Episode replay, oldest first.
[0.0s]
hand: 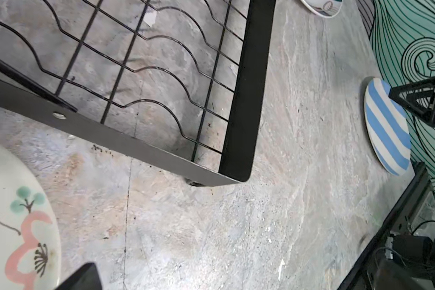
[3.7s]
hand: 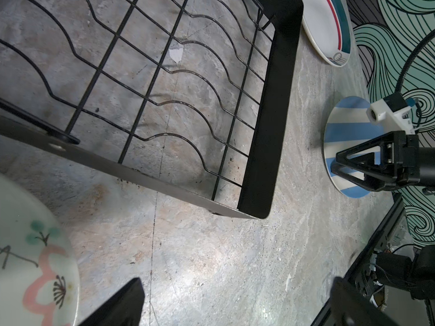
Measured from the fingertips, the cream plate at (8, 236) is 151 mm away.
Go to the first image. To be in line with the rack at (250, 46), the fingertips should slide 19 mm right.
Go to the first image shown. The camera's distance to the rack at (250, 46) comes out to 344 mm.
